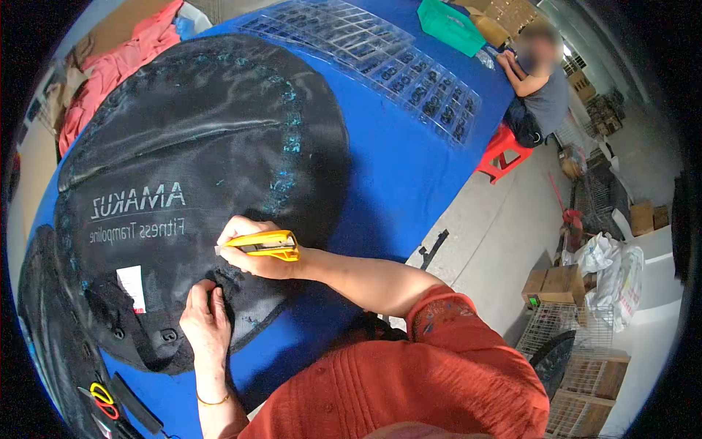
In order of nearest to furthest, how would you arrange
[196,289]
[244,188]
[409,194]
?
[196,289]
[244,188]
[409,194]

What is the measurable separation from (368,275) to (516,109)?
1353 mm

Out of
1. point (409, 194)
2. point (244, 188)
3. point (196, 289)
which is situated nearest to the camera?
point (196, 289)

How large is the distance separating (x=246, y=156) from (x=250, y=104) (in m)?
0.144

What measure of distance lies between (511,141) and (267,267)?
5.074 ft

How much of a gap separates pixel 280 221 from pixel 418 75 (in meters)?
0.601

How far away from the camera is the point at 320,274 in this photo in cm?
32.5

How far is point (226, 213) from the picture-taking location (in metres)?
0.353

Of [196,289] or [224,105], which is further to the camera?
[224,105]

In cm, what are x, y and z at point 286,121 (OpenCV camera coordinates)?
(-12.8, -22.4, 41.5)

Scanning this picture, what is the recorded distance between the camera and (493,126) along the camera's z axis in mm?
609

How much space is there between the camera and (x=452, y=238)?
131.3 cm

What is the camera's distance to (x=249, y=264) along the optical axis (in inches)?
11.19

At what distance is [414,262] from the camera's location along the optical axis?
1.219m

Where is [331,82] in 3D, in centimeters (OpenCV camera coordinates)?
(-4.1, -36.5, 47.0)

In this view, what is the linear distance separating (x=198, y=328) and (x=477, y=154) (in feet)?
2.495

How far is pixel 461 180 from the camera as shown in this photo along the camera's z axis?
51.4 cm

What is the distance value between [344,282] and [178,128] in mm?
485

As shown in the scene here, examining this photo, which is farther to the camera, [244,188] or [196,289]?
[244,188]

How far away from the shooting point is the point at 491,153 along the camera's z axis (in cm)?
131.9

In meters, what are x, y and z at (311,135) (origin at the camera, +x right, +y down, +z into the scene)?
(-0.073, -0.189, 0.420)

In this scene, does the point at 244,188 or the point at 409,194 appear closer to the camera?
the point at 244,188

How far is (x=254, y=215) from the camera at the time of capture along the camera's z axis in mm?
371
